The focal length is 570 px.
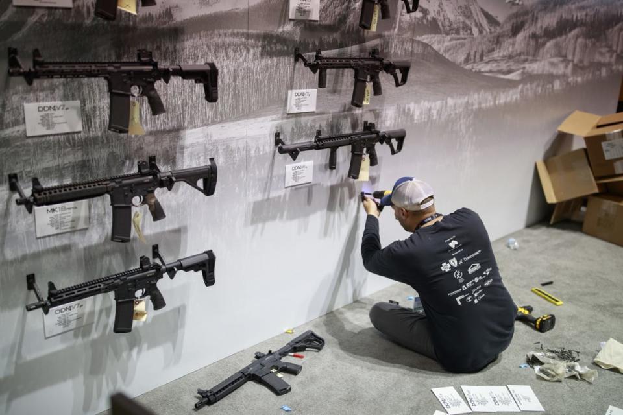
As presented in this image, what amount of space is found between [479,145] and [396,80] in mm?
1476

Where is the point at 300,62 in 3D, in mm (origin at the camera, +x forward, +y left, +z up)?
(2965, 59, 759)

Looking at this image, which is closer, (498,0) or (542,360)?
(542,360)

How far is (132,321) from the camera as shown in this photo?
8.09 feet

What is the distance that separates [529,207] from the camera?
558cm

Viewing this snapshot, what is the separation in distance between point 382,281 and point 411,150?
0.97 metres

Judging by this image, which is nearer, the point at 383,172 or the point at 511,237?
the point at 383,172

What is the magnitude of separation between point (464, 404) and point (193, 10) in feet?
7.50

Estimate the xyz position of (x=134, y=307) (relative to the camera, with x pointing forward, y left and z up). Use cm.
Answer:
(249, 78, -44)

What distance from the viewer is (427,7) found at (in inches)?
145

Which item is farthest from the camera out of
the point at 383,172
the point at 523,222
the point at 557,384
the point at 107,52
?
the point at 523,222

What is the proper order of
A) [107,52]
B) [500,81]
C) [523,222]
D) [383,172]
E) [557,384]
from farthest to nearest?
[523,222], [500,81], [383,172], [557,384], [107,52]

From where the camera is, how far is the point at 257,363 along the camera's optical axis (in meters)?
3.08

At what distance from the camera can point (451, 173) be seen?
14.4 feet

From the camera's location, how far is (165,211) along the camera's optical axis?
2631mm

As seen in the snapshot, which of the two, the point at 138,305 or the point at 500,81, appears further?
the point at 500,81

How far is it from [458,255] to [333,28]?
138 cm

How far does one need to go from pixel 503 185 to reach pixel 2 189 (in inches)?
162

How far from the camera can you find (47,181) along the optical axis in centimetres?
222

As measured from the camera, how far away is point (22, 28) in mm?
2023

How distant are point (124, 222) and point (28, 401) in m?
0.90

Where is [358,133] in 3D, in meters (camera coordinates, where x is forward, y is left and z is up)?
(3.33, -0.28, 0.44)

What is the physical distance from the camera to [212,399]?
2793 mm
